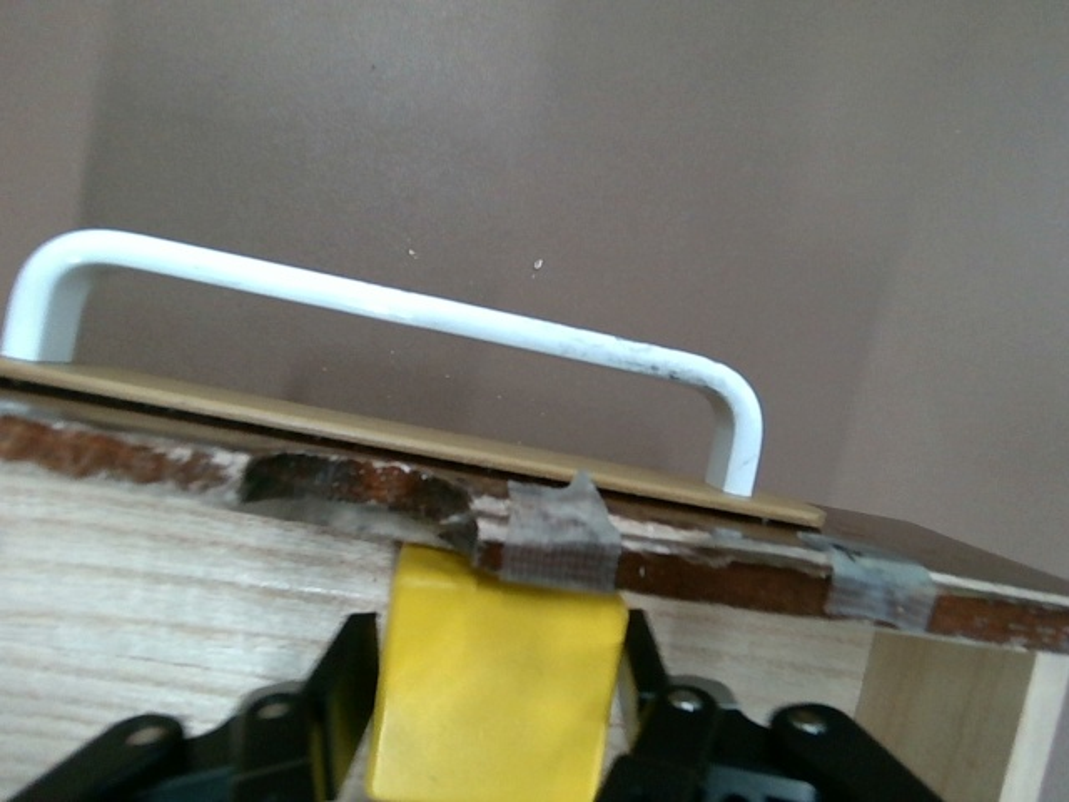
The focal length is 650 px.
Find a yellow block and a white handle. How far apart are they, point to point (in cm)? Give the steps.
Yellow block: pixel (498, 672), depth ≈ 13.1 cm
White handle: pixel (57, 276), depth ≈ 13.1 cm
Offset in the image plane ≈ 12.1 cm
Depth offset = 13.1 − 13.1 = 0.0 cm
Distance = √(offset in the image plane² + depth offset²) = √(12.1² + 0.0²) = 12.1 cm
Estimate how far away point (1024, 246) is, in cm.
30.7
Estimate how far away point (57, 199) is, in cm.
25.5
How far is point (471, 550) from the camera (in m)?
0.113
